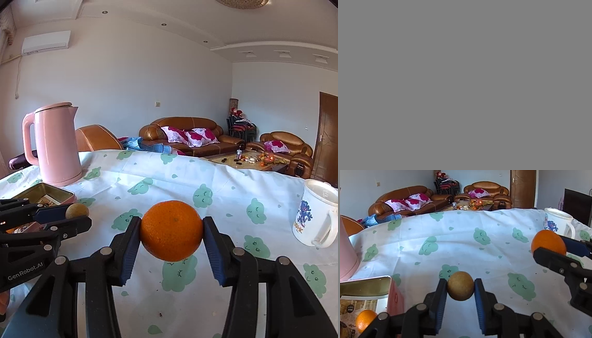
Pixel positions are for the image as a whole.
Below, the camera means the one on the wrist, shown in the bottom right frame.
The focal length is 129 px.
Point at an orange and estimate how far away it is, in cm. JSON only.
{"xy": [548, 242], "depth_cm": 11.5}
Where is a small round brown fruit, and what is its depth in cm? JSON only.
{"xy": [461, 288], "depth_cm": 10.4}
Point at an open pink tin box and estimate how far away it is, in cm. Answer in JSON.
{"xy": [358, 284], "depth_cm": 15.8}
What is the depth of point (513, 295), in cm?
18.5
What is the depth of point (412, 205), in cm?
233.6
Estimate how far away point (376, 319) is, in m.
0.058
